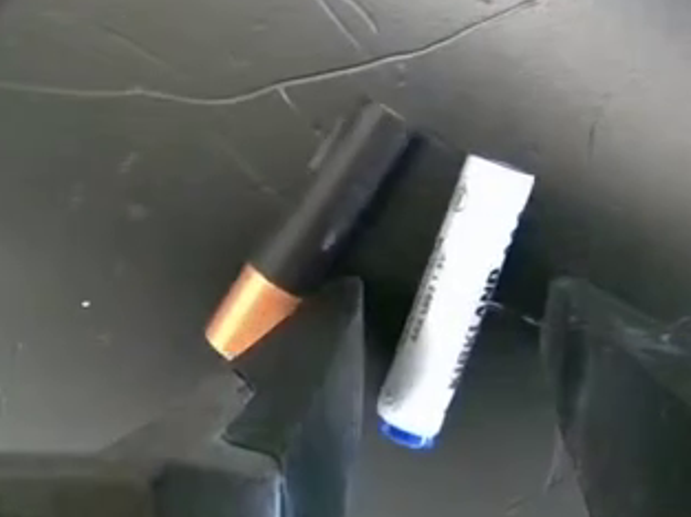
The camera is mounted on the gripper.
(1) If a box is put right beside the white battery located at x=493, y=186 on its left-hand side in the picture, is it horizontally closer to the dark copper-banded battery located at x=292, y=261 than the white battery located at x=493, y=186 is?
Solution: Yes
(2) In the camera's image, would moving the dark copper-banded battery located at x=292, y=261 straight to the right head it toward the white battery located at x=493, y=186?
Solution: Yes
